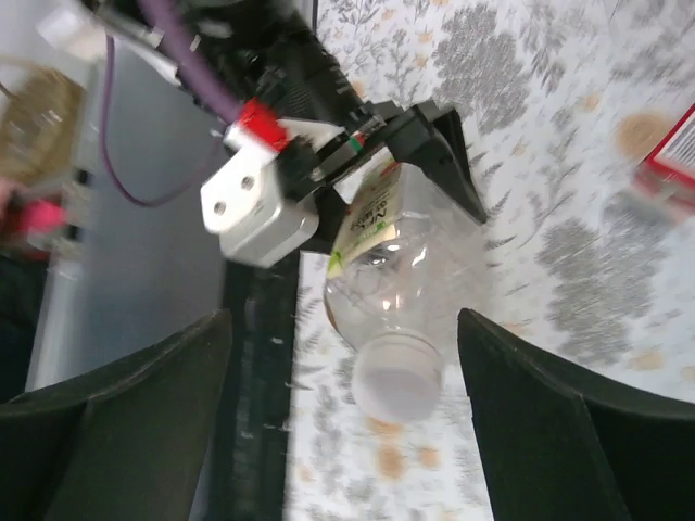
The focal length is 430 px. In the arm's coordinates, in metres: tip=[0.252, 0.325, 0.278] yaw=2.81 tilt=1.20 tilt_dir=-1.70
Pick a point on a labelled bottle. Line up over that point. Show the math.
Labelled bottle: at (406, 266)
Spot straight below the gripper: (392, 334)
Gap right in the picture ≈ 0.004 m
Gap up in the picture ≈ 0.033 m
Picture right, in the arm's axes = (cos(yaw), sin(yaw)) = (cos(2.81), sin(2.81)) = (-0.946, 0.326)
Picture up, in the arm's axes = (-sin(yaw), cos(yaw)) = (-0.326, -0.946)
Move = gap right × picture right + gap up × picture up = 0.004 × (-0.946, 0.326) + 0.033 × (-0.326, -0.946) = (-0.015, -0.030) m
Target = tip + move = (0.252, 0.325) + (-0.015, -0.030) = (0.237, 0.295) m
Length of the move = √((-0.015)² + (-0.030)²) = 0.034 m
Lined up before moving (within 0.02 m)? 0.034 ≥ 0.02, so no
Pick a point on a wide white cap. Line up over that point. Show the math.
Wide white cap: at (396, 375)
Spot straight below the gripper: (392, 334)
Gap right in the picture ≈ 0.004 m
Gap up in the picture ≈ -0.018 m
Picture right, in the arm's axes = (cos(yaw), sin(yaw)) = (cos(2.81), sin(2.81)) = (-0.946, 0.326)
Picture up, in the arm's axes = (-sin(yaw), cos(yaw)) = (-0.326, -0.946)
Move = gap right × picture right + gap up × picture up = 0.004 × (-0.946, 0.326) + (-0.018) × (-0.326, -0.946) = (0.002, 0.018) m
Target = tip + move = (0.252, 0.325) + (0.002, 0.018) = (0.254, 0.343) m
Length of the move = √(0.002² + 0.018²) = 0.018 m
Lined up before moving (within 0.02 m)? 0.018 < 0.02, so yes
